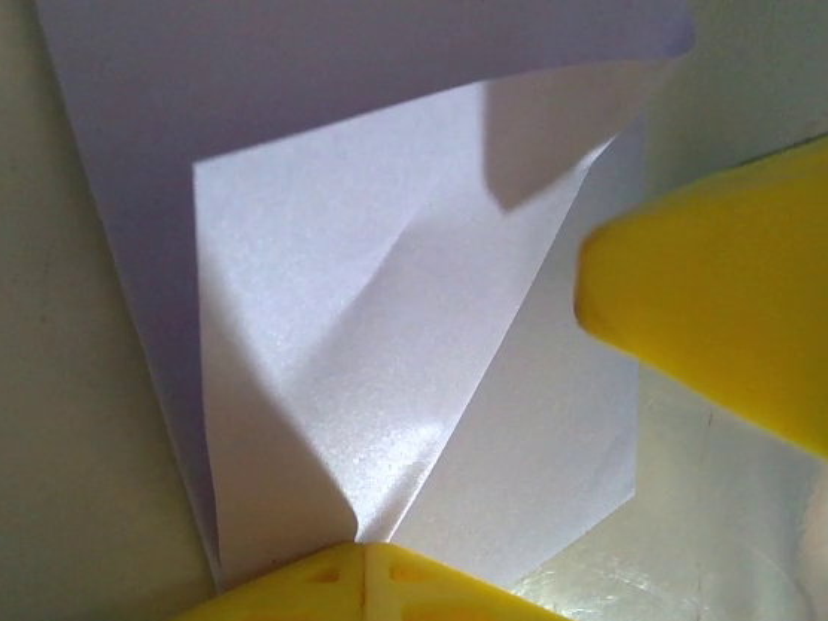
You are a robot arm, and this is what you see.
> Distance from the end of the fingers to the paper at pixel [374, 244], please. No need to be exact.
0.05 m
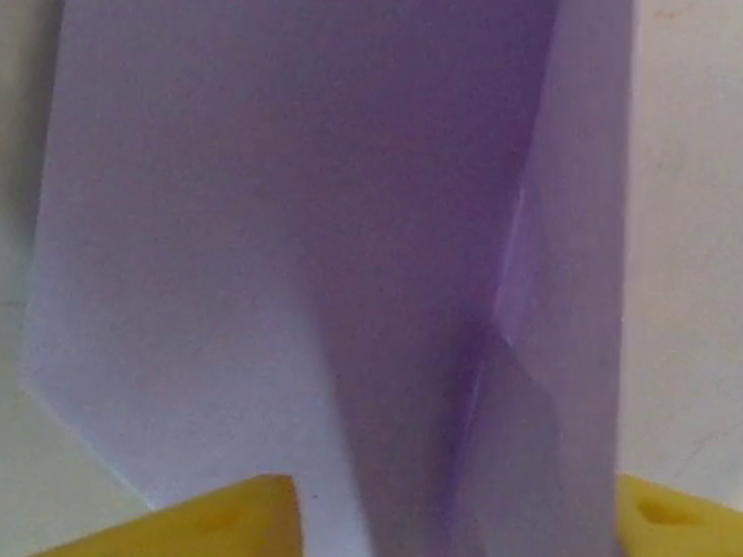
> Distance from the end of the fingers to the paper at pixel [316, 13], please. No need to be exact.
0.07 m
